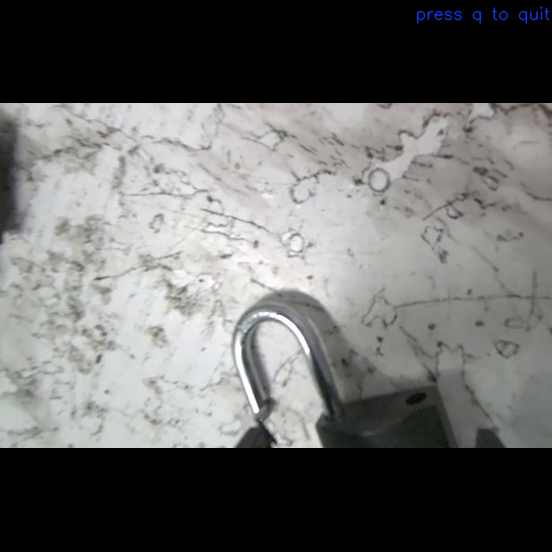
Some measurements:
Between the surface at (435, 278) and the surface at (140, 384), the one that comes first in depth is the surface at (435, 278).
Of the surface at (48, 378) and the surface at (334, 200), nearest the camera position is the surface at (334, 200).
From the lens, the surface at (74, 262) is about 6 inches away.
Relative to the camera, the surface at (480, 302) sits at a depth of 4 inches.
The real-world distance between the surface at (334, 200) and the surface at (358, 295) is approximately 1 inch.
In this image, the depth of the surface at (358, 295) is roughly 4 inches.
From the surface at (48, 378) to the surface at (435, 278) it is 5 inches.
